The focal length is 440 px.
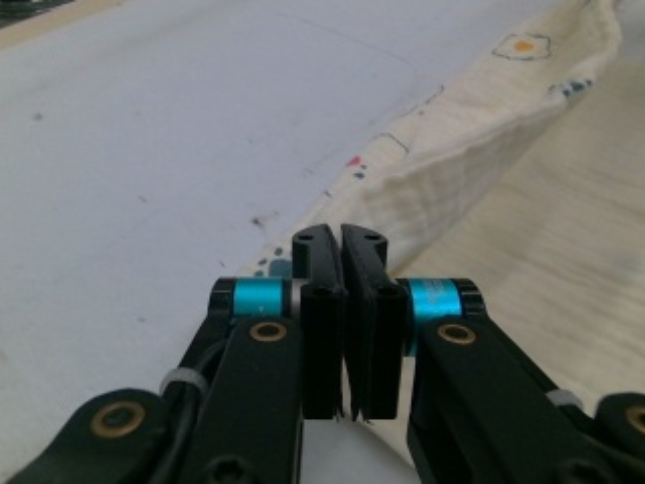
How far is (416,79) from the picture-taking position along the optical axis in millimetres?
284

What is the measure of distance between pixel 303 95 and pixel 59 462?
0.814 ft

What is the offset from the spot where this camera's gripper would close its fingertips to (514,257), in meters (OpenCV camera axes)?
(0.081, -0.001, 0.080)

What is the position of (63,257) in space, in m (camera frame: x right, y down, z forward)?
(-0.112, 0.007, 0.181)

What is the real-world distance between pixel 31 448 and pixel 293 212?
0.13 meters

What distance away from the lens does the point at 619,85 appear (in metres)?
0.29

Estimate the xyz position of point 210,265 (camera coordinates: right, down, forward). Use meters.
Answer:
(-0.048, 0.010, 0.183)

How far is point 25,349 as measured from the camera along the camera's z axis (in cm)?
15.3

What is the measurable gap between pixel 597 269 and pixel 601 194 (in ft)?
0.16

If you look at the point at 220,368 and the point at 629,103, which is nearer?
the point at 220,368

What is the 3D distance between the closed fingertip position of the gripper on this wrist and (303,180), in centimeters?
11.2

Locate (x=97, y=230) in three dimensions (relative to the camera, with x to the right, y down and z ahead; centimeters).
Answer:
(-10.2, -0.5, 19.1)

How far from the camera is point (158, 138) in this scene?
0.23 metres

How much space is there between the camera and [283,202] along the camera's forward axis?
20.8 cm

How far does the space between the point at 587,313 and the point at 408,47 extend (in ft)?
0.71

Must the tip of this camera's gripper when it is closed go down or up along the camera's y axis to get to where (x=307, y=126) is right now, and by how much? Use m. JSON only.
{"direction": "up", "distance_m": 0.073}

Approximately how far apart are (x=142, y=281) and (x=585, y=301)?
7.06 inches

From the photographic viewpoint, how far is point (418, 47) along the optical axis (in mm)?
312

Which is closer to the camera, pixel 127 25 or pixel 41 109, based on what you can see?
pixel 41 109

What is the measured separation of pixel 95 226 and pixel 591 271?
0.22 m

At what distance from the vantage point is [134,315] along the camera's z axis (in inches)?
6.50

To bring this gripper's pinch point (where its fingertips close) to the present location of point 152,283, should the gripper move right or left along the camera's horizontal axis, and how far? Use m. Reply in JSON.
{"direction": "left", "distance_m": 0.072}

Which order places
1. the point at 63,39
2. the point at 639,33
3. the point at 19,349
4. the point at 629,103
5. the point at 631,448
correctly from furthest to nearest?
the point at 639,33 > the point at 63,39 > the point at 629,103 > the point at 19,349 > the point at 631,448

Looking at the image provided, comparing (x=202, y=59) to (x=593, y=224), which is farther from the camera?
(x=202, y=59)

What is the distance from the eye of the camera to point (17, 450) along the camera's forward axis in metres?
0.13

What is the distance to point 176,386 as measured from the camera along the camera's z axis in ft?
0.21

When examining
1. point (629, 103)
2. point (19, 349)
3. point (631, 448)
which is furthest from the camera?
point (629, 103)
